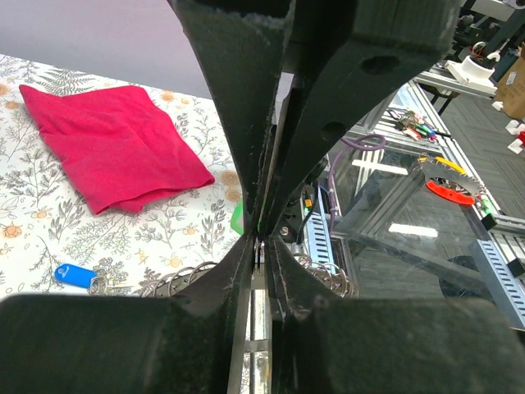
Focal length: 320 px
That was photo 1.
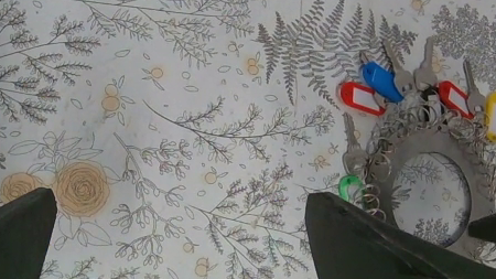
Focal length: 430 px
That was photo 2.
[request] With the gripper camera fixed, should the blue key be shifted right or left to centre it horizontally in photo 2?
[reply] Left
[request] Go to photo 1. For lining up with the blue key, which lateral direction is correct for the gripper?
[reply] Left
